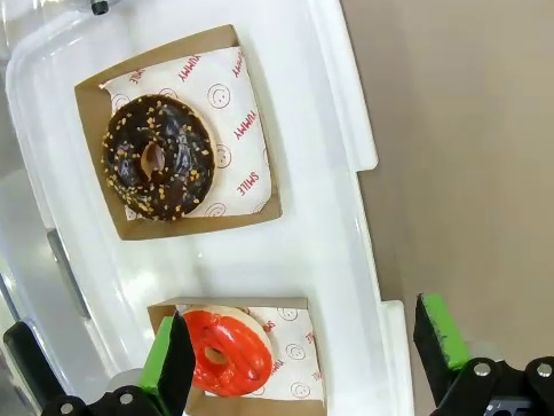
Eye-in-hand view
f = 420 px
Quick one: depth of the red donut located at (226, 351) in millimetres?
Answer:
321
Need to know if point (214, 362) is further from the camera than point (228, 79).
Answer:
yes
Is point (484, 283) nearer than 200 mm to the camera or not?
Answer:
no
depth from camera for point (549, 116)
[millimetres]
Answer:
236
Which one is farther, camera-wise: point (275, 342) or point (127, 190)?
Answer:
point (275, 342)
